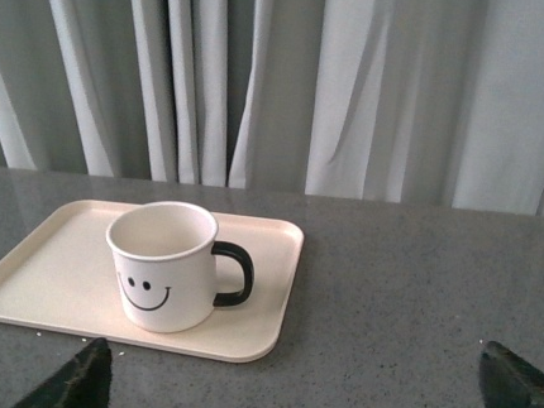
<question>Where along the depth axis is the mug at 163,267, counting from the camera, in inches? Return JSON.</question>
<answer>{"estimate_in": 15.2}</answer>
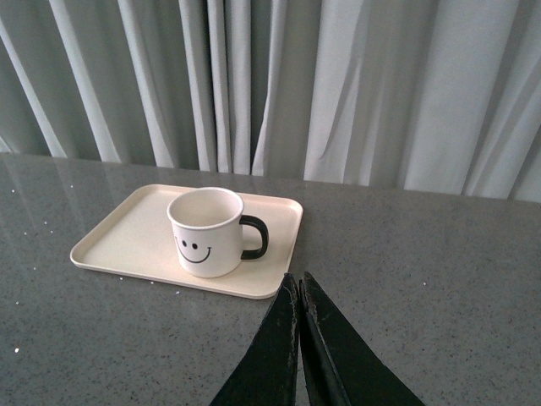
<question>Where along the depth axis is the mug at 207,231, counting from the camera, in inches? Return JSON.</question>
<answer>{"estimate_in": 14.9}</answer>
